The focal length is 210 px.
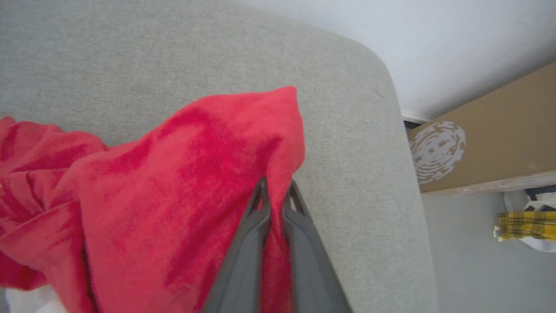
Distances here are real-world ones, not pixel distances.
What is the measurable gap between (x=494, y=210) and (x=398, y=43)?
828 mm

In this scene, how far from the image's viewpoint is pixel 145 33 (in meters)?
0.21

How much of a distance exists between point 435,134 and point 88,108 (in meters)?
0.86

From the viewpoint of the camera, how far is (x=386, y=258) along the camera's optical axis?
23.2cm

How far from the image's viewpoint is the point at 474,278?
0.70m

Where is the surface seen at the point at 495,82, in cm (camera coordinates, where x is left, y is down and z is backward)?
(-65.4, -21.6, -60.7)

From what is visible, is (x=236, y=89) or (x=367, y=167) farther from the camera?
(x=367, y=167)

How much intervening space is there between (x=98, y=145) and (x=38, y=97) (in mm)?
80

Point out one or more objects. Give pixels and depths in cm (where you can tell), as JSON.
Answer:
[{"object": "cardboard box", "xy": [486, 139], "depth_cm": 56.8}, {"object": "yellow checked cloth", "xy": [525, 226]}]

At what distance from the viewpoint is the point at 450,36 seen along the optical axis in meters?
0.47

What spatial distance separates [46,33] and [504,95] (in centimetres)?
89.2

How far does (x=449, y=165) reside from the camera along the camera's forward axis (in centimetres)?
64.5

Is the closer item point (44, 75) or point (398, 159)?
point (44, 75)

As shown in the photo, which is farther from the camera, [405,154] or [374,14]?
[374,14]

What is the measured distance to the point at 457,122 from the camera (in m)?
0.64

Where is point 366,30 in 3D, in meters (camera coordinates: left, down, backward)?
(-0.199, -0.276, -0.466)

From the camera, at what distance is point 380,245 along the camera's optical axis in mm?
235

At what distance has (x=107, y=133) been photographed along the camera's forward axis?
0.17m
